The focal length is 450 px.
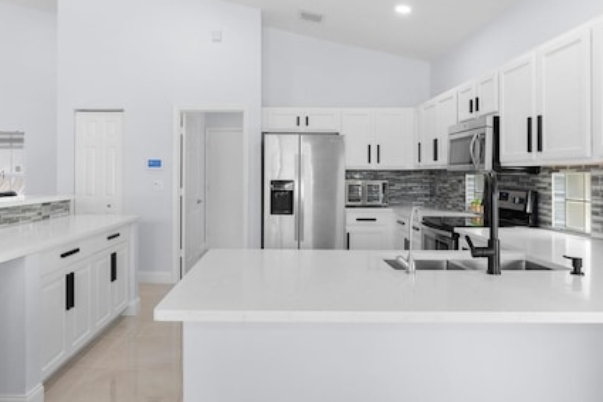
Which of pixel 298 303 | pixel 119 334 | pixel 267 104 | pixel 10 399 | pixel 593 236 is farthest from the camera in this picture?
pixel 267 104

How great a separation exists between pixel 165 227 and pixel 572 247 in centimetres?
420

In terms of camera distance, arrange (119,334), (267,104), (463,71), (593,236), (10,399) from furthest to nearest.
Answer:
(267,104)
(463,71)
(119,334)
(593,236)
(10,399)

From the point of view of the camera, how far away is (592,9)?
2.82 metres

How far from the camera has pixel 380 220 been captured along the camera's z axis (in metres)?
5.24

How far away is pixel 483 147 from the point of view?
3291 millimetres

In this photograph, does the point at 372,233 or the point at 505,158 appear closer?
the point at 505,158

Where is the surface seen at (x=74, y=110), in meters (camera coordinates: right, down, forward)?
(-2.73, -1.09, 5.14)

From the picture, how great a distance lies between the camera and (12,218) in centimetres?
331

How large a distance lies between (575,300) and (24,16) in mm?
7573

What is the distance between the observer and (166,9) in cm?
517

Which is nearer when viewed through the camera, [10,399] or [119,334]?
[10,399]

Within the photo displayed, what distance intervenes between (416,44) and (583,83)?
3.25 m

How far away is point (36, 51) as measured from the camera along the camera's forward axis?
6.33 m

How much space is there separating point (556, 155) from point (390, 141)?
300 centimetres

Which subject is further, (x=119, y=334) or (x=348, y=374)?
(x=119, y=334)

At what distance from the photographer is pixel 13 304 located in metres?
2.36

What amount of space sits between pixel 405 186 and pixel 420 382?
439cm

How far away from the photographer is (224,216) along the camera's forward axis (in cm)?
676

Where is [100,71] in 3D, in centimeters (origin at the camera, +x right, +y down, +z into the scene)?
(-242, -155, 514)

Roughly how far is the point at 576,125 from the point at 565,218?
1077 mm

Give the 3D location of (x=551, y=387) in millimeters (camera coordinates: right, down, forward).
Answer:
(859, 638, 1636)

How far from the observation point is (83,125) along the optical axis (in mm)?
5186
